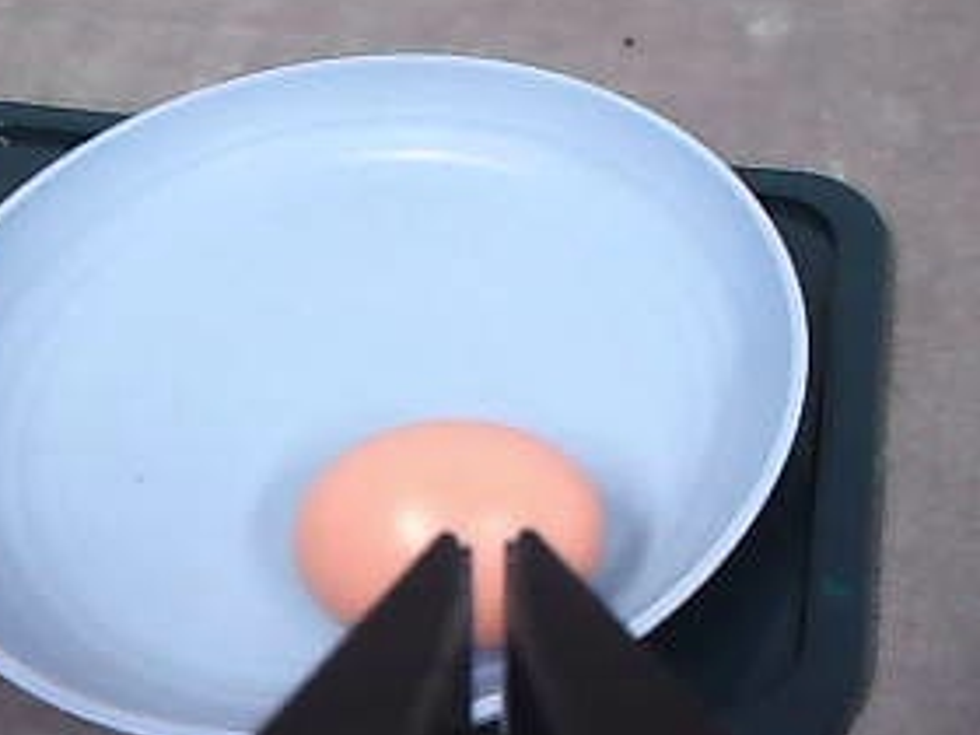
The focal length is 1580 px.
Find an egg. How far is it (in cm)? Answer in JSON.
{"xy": [477, 481], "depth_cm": 29.6}
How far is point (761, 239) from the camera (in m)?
0.356
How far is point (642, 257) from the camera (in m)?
0.379
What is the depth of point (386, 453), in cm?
30.3
